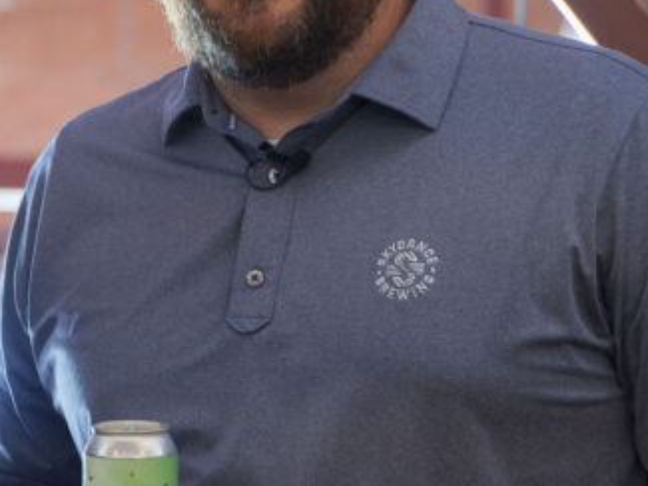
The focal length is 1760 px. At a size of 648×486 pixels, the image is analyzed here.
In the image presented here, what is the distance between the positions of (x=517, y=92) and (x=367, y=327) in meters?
0.25

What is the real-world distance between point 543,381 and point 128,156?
452 millimetres

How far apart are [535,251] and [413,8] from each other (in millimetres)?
281

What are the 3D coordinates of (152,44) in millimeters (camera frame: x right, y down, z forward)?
(-1195, -1392, 12279)

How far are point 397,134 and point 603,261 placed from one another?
207 millimetres

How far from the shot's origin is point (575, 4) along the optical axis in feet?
6.75

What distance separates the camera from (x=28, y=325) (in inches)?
66.8

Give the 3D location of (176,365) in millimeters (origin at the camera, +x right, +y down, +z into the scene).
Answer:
(-128, 107, 1527)

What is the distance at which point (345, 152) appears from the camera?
155cm

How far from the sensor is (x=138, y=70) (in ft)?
40.0

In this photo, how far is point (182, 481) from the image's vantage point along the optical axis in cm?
152

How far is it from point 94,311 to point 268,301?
0.19 metres

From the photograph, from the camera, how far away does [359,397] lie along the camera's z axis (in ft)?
4.79

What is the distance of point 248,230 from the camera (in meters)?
1.53

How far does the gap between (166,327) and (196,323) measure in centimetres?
3

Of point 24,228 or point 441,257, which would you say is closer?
point 441,257

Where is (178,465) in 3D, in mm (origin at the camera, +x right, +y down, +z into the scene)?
(-118, 181, 1433)

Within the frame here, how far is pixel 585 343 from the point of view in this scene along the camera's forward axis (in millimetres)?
1467

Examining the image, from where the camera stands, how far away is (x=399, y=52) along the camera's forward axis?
1572 mm
